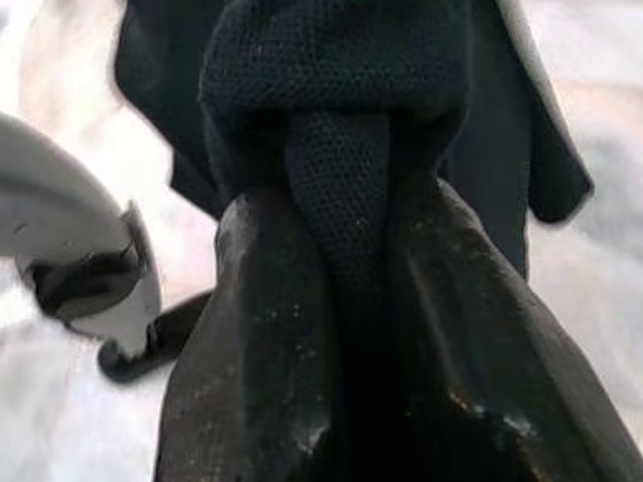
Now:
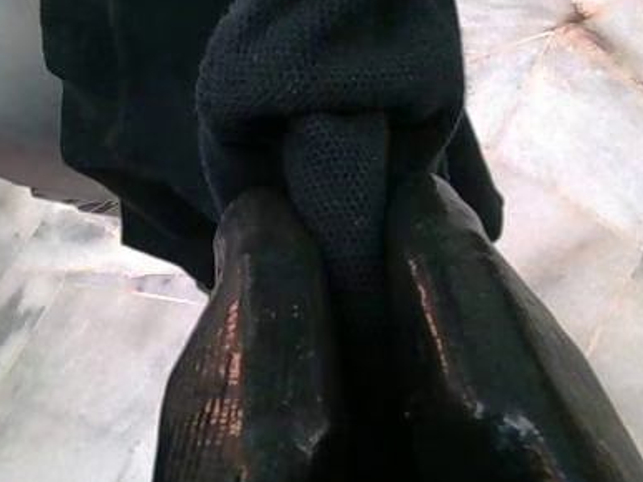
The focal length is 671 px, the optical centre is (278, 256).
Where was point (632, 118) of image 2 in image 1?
hidden
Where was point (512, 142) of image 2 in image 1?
hidden
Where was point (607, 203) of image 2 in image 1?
hidden
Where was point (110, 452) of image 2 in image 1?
out of view
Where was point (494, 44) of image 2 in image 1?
hidden
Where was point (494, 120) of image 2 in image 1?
hidden
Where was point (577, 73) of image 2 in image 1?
hidden
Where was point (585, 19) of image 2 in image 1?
out of view
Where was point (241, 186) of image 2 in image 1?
on the gripper
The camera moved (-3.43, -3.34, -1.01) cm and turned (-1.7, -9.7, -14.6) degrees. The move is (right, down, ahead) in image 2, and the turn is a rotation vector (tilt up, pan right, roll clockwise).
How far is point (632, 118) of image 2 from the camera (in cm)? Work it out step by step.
Same point in image 1: hidden, so can't triangulate
Depth by eye: about 88.0 cm
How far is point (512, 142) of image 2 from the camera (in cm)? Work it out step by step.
Same point in image 1: hidden, so can't triangulate
Depth by eye: about 91.2 cm
